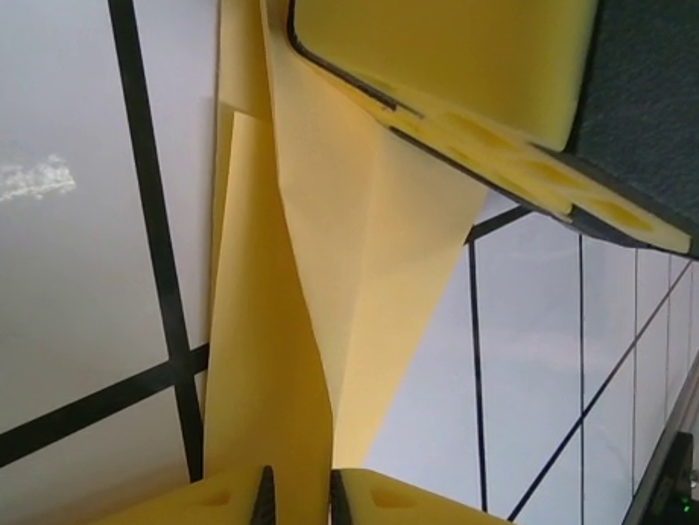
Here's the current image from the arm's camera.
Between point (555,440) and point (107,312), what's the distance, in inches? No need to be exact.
8 inches
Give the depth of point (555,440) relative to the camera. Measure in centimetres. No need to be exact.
24 centimetres
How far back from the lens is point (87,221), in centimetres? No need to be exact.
7 centimetres
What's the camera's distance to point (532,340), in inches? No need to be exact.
8 inches
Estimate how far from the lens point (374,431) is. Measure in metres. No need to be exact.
0.13 metres
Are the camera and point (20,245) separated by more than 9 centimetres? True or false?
False
